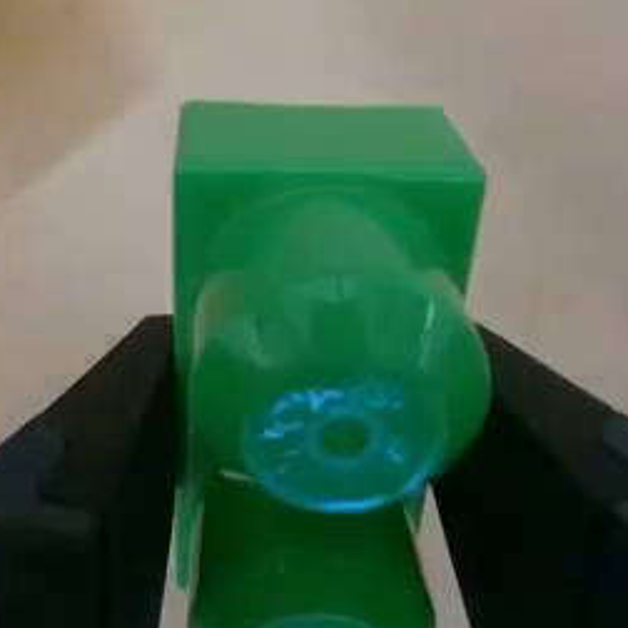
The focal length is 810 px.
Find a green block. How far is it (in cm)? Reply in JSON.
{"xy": [327, 327], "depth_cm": 6.6}
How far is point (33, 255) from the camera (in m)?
0.193
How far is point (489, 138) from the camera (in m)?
0.196
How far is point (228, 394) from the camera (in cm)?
6.8
